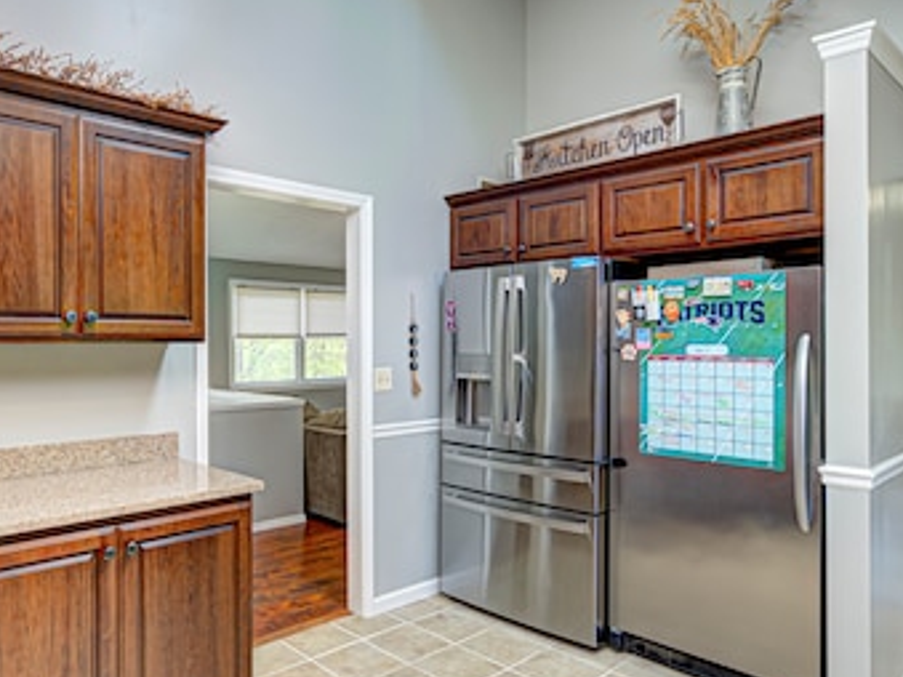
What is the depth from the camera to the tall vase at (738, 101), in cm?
314.3
